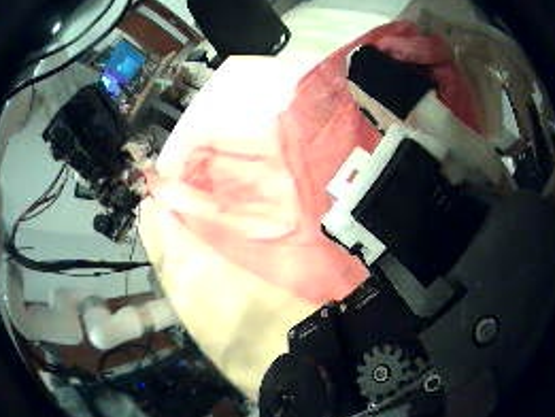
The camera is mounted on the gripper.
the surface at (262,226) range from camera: 28 centimetres
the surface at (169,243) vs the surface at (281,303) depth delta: 15 centimetres
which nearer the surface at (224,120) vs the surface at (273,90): The surface at (273,90)
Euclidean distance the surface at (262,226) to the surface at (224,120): 31 centimetres
